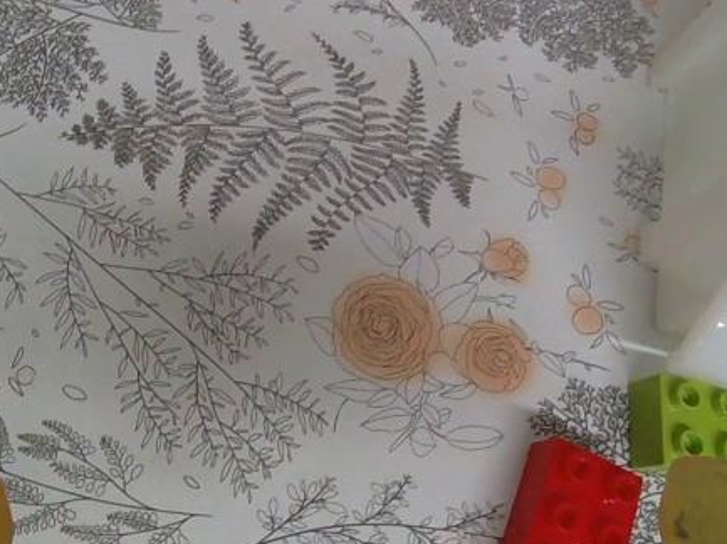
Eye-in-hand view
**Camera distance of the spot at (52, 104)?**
It's about 239 mm away.

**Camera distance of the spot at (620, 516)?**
It's about 212 mm away.

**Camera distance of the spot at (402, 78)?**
It's about 279 mm away.

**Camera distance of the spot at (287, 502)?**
It's about 209 mm away.

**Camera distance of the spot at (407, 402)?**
It's about 230 mm away.

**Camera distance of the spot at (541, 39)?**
It's about 305 mm away.

